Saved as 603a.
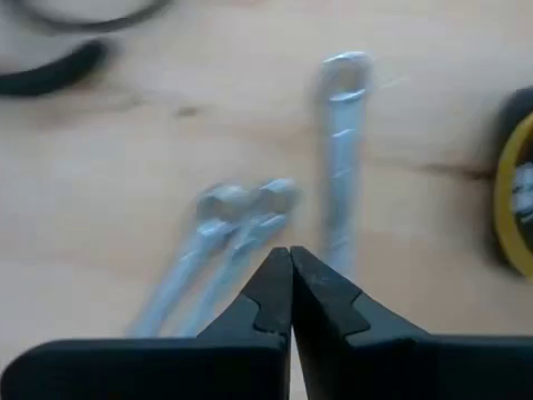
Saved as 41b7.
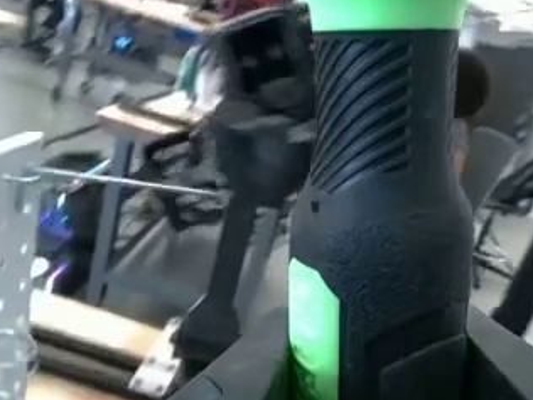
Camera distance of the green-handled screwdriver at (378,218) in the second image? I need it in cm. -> approx. 7.5 cm
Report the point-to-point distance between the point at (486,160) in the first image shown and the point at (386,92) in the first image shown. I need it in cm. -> approx. 5.3 cm
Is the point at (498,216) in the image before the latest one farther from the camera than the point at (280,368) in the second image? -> yep
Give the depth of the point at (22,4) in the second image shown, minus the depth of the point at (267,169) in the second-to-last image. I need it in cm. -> 496.7 cm
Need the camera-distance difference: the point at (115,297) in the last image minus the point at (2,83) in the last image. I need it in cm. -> approx. -233.7 cm
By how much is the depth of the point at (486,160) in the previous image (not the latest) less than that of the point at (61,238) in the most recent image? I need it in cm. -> 206.7 cm
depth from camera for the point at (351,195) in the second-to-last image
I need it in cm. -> approx. 16.0 cm
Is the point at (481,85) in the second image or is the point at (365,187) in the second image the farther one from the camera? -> the point at (481,85) in the second image
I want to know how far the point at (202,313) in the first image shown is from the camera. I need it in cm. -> approx. 17.0 cm
